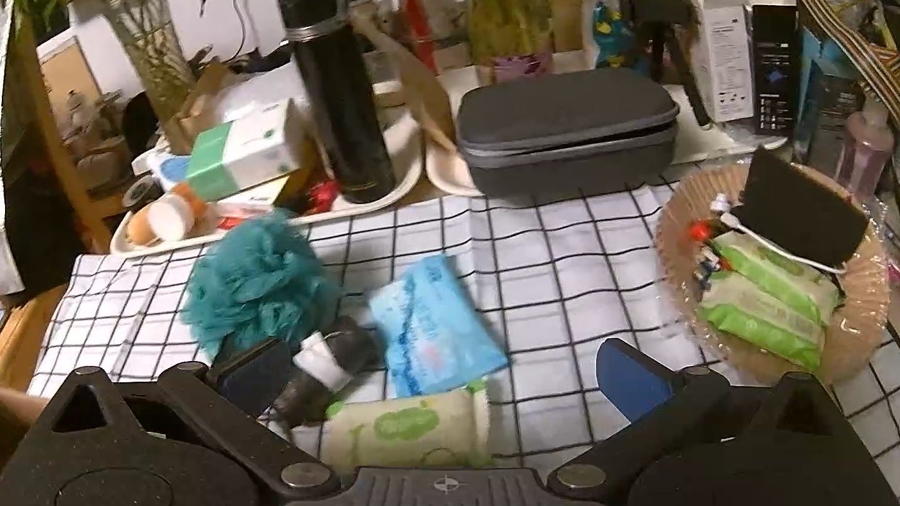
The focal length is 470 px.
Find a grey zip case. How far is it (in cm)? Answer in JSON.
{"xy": [551, 138], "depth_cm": 38.1}
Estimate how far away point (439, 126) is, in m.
0.468
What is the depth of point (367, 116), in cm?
44.5
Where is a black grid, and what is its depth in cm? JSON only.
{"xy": [558, 277], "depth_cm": 37.0}
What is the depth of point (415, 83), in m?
0.475
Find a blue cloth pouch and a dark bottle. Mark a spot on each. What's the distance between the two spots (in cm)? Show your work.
Blue cloth pouch: at (439, 345), depth ≈ 33.0 cm
Dark bottle: at (314, 2), depth ≈ 35.5 cm
Offset in the image plane ≈ 29.5 cm
Depth offset = 35.5 - 33.0 = 2.5 cm
Straight-line distance = √(offset in the image plane² + depth offset²) = √(29.5² + 2.5²) = 29.6 cm
